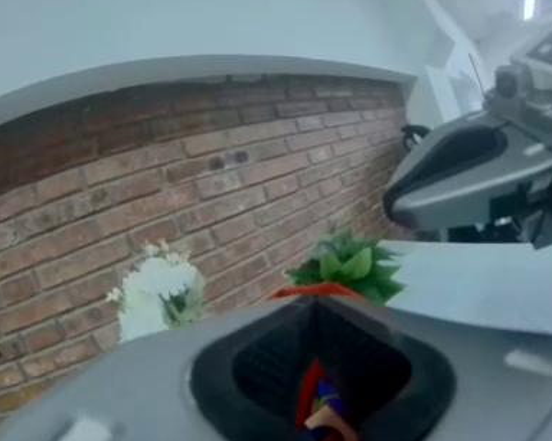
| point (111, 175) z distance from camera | 448 mm |
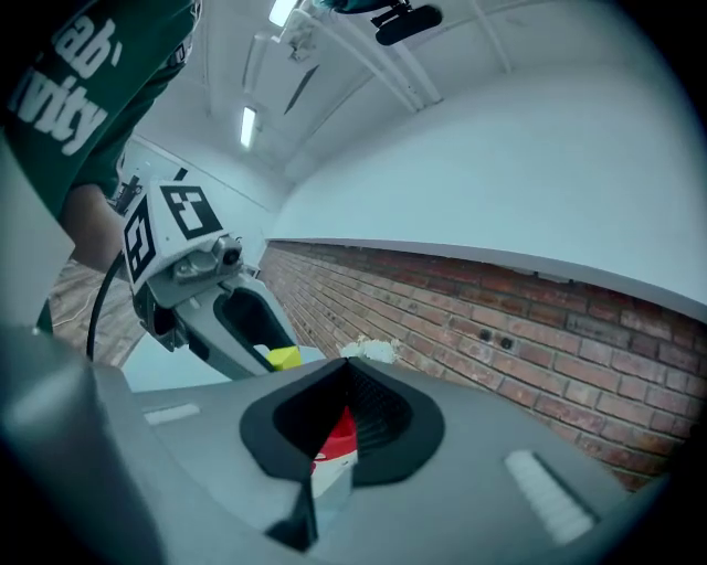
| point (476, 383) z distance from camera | 402 mm |
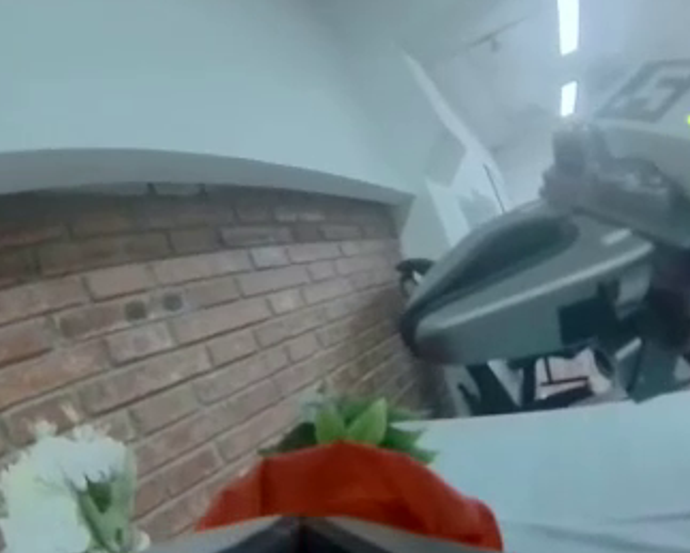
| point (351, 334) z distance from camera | 964 mm |
